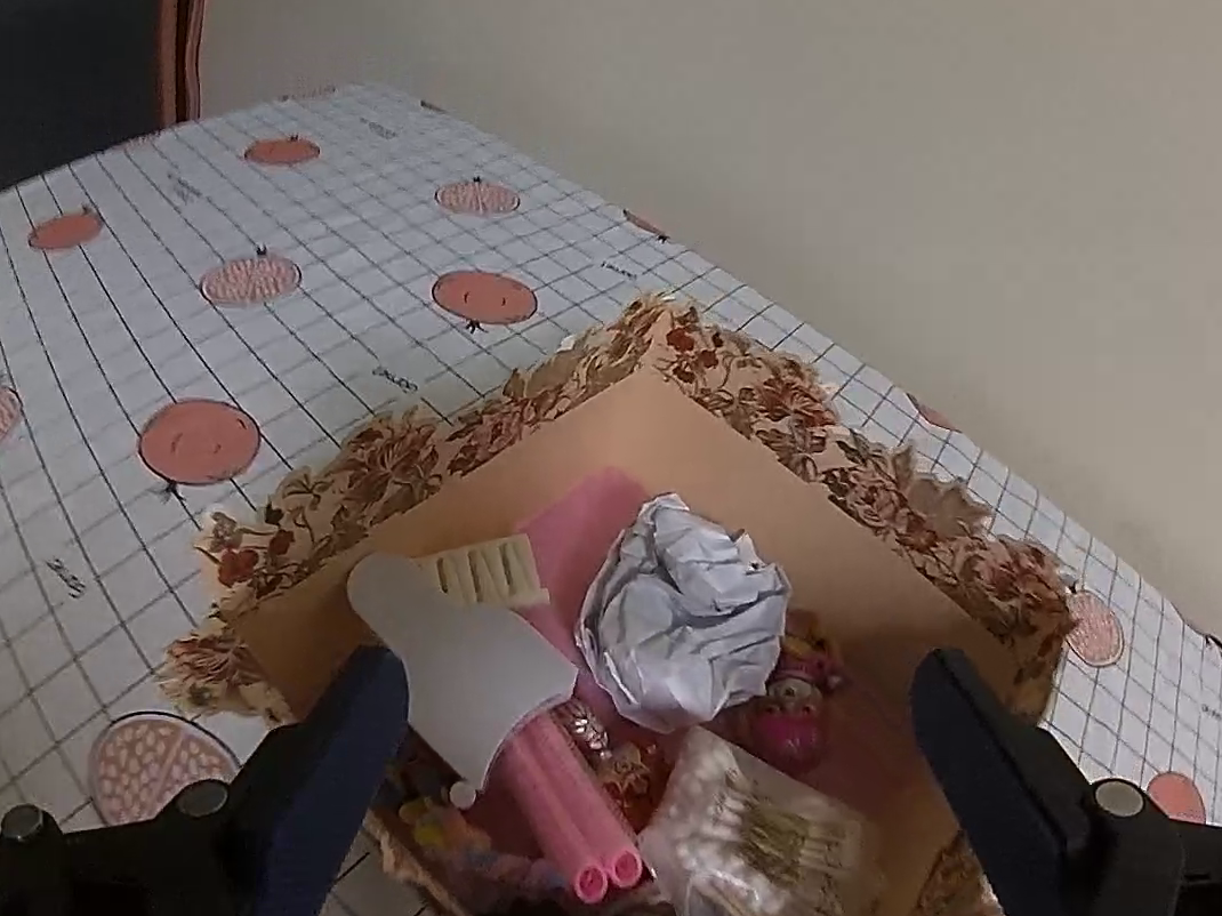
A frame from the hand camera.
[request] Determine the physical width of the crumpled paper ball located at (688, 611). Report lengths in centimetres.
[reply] Somewhere near 8.3 centimetres.
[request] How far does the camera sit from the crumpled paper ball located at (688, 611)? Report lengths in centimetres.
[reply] The crumpled paper ball located at (688, 611) sits about 27.5 centimetres away.
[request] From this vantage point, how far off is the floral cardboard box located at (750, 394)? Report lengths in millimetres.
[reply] It's roughly 306 millimetres from the lens.
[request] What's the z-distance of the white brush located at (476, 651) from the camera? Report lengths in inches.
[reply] Close to 8.7 inches.
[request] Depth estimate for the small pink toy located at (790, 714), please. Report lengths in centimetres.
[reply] Roughly 28.4 centimetres.
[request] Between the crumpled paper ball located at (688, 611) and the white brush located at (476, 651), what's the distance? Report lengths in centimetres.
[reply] Around 9.1 centimetres.
